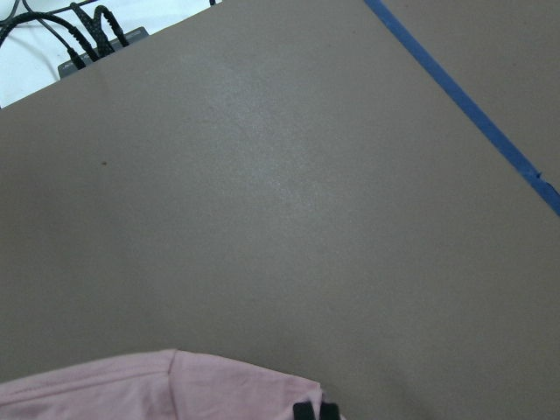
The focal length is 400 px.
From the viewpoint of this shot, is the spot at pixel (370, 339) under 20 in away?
yes

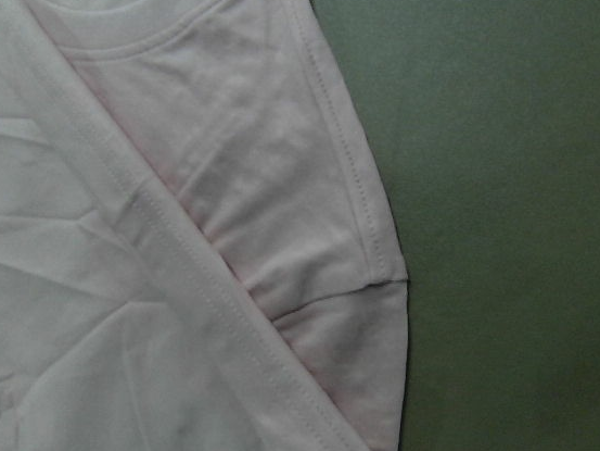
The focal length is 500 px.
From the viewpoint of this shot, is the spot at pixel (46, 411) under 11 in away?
yes

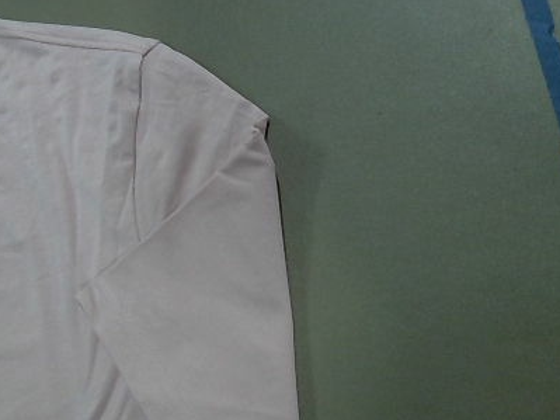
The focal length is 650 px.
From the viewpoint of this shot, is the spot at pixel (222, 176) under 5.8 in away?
no

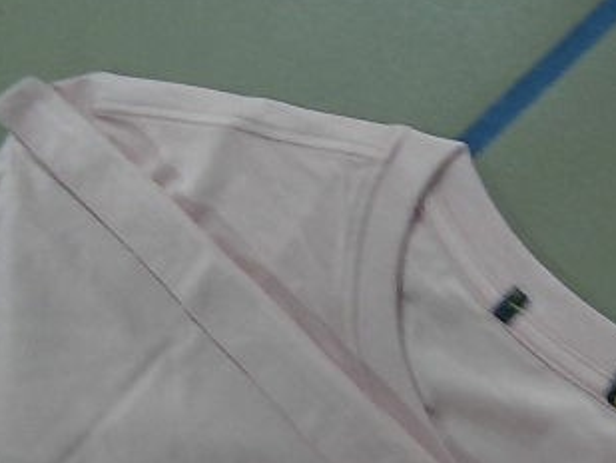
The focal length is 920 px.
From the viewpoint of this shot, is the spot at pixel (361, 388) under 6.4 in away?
no

